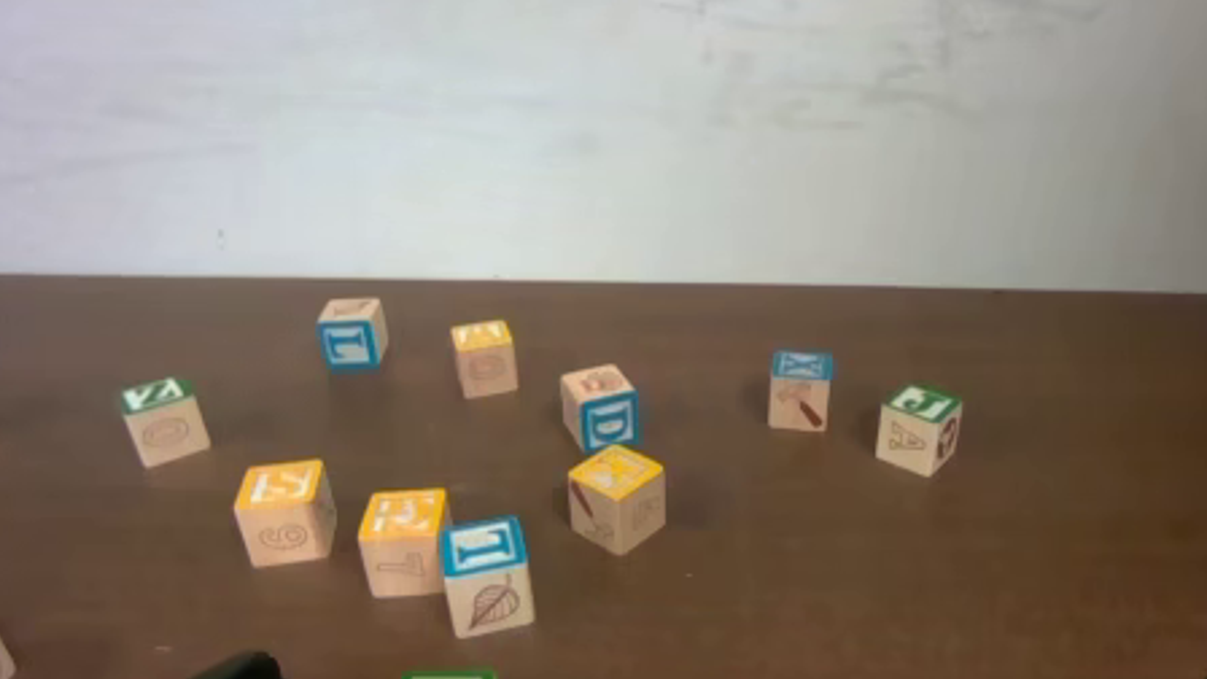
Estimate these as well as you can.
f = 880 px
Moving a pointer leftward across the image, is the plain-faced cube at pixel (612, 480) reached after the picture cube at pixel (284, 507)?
no
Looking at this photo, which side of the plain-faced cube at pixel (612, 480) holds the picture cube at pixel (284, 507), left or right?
left
